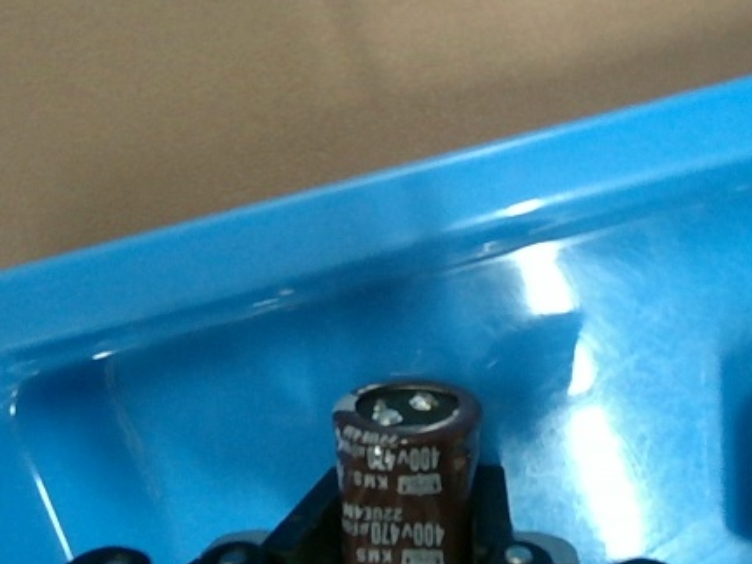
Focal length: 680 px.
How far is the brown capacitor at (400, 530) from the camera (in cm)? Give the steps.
True span ≈ 2.4 cm
Edges: (342, 530), (470, 530)
Span in the image = 470 − 342 = 128 px
Distance from the camera = focal length × true span / span in the image = 680 × 2.4 / 128 = 12.8 cm
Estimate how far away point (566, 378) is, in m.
0.153
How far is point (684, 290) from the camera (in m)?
0.151
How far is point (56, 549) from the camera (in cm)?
15.0
